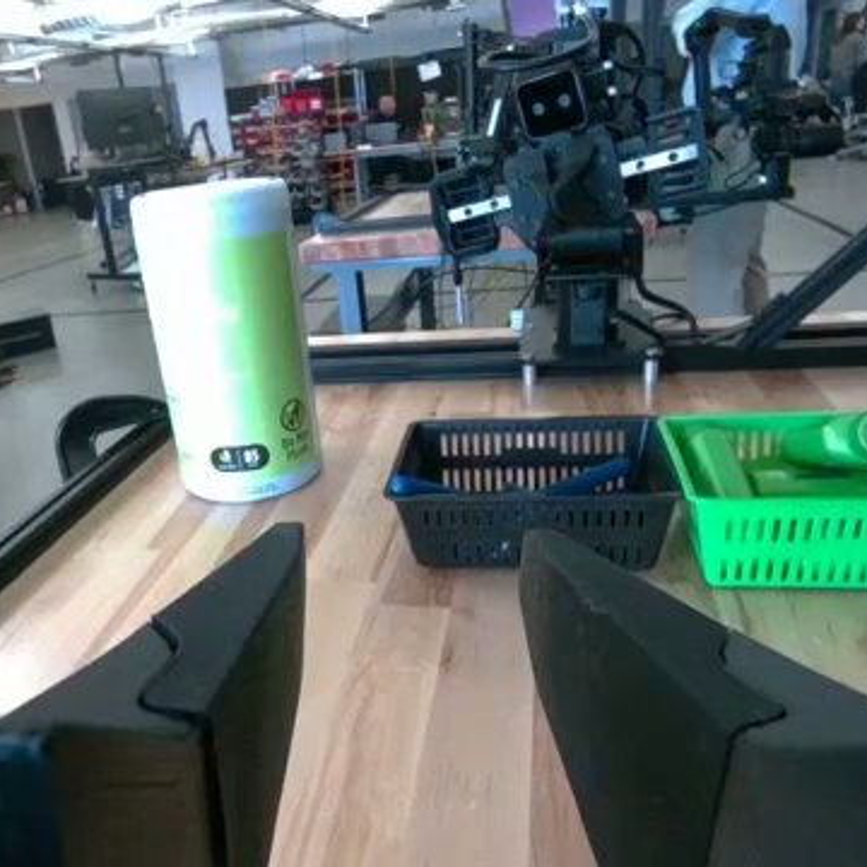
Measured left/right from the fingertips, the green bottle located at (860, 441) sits 28.4 cm right.
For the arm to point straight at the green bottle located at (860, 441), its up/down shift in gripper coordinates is 9.6 cm down.
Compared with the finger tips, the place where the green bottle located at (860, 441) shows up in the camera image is higher.
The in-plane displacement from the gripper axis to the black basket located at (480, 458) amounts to 8.1 cm right and 14.0 cm down.
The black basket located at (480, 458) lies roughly 43.5 cm from the fingertips.
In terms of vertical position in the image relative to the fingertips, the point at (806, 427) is further up.
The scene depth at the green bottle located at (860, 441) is 44.3 cm.
